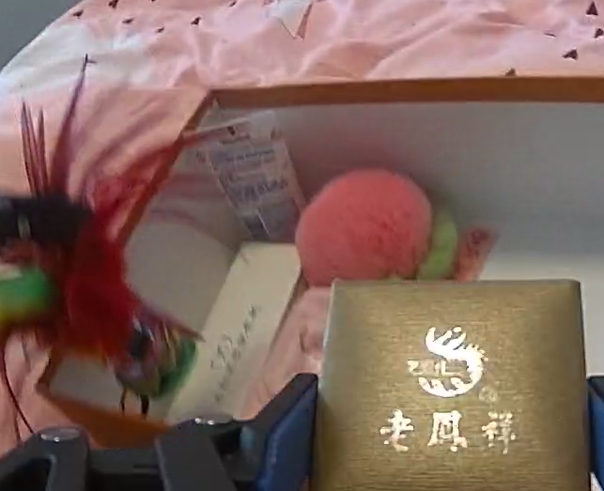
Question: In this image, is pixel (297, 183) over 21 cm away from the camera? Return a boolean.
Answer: True

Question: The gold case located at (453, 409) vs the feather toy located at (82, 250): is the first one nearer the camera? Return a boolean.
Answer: True

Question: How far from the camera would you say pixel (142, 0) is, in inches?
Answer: Approximately 29.8 in

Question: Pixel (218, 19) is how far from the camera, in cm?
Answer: Approximately 70.9 cm

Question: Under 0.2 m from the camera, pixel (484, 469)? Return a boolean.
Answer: True

